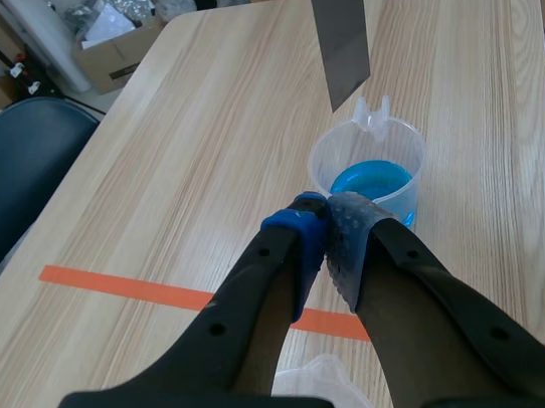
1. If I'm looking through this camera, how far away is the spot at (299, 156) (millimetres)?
457 mm, roughly.
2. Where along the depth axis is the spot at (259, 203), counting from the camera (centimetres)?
I'd say 43.2 cm.
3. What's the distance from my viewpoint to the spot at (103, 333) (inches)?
15.6 in, roughly.
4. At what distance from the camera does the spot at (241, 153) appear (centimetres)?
Looks like 48.8 cm.
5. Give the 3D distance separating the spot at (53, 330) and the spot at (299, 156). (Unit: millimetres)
Roughly 322 mm.
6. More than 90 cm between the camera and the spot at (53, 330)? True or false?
False.
